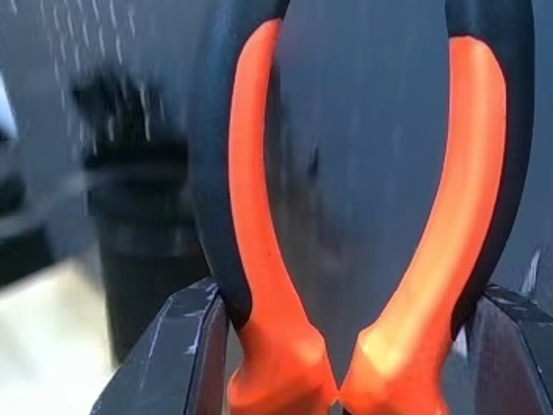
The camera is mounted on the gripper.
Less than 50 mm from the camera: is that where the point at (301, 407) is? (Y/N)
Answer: N
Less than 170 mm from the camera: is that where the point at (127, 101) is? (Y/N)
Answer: N
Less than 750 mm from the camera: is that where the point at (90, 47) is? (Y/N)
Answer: Y
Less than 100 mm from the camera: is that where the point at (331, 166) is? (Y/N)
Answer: N
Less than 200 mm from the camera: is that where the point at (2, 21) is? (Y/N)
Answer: N
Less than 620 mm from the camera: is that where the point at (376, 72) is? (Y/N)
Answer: Y
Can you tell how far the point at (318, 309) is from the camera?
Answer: Roughly 357 mm
